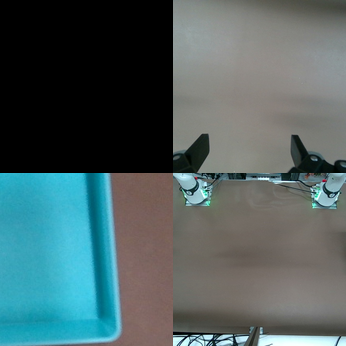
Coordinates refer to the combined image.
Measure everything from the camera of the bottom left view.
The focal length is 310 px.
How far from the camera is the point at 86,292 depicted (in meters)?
0.45

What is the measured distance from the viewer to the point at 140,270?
448 mm

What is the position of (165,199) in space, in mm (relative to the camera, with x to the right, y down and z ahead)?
(104, -81, 452)

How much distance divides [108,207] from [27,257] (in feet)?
0.50

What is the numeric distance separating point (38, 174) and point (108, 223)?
15.0 centimetres

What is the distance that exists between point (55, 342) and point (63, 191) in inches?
8.54

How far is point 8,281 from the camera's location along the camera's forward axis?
1.450 ft

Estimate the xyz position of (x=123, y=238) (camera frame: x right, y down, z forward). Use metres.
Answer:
(0.049, -0.028, 0.449)

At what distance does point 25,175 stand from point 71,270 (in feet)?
0.49

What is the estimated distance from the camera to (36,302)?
44.2 cm

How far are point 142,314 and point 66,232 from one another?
158 millimetres

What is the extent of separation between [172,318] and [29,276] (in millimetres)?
208

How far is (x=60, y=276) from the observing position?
44.5 cm

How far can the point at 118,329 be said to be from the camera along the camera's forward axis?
1.125 ft

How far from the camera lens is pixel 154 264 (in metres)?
0.45

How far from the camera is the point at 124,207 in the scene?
1.480 ft

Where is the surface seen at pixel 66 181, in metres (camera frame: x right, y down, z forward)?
(-0.030, -0.109, 0.449)

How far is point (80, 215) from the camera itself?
449 millimetres
